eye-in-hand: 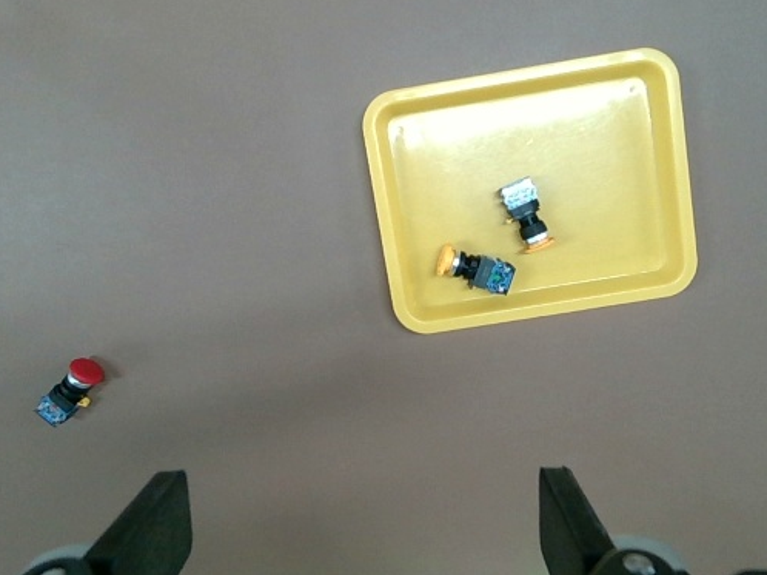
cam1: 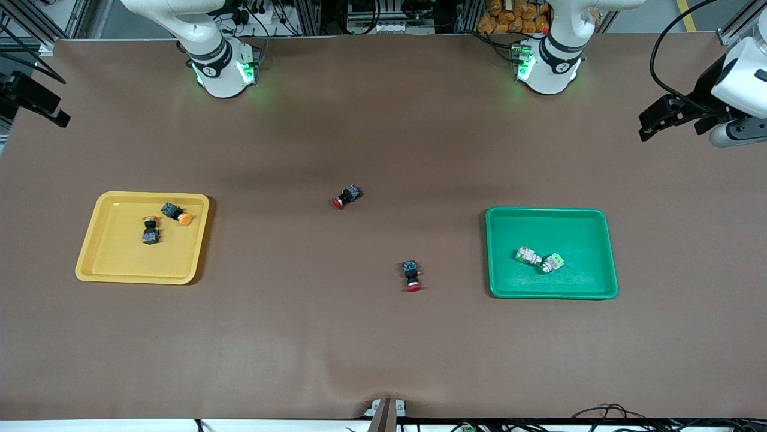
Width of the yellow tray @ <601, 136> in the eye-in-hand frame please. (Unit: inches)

Approximately 13.1 in.

